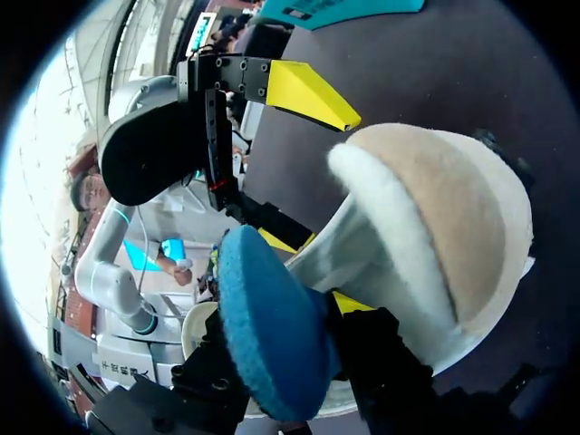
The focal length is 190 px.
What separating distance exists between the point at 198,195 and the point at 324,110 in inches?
33.05

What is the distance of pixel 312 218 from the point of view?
283mm

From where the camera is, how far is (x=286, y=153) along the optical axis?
1.261ft

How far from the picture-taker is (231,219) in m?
0.825

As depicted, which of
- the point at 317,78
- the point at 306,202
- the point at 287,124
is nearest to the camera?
the point at 317,78

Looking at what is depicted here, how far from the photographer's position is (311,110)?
6.3cm

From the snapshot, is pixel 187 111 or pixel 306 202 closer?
pixel 187 111

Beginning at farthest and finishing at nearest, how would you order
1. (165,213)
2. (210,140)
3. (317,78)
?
(165,213) → (210,140) → (317,78)

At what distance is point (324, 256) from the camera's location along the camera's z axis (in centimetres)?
10.3

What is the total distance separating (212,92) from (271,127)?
459 mm

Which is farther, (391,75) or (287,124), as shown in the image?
(287,124)

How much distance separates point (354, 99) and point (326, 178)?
0.113m

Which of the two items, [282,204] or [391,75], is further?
[282,204]

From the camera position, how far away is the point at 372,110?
6.70 inches

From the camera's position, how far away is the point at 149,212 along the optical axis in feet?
2.145

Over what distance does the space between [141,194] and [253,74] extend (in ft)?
0.373

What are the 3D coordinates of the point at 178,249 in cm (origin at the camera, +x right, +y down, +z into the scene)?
(-114.5, 24.5, 147.4)

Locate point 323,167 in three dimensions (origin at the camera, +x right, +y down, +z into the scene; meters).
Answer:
(0.030, -0.077, 0.256)

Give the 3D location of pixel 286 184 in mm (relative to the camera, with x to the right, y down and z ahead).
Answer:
(-32, -77, 376)

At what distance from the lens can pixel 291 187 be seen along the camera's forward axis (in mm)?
357

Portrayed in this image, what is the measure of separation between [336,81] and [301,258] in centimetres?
26.4

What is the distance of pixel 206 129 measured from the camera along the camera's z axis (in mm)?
112

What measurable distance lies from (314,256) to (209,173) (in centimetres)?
11.0
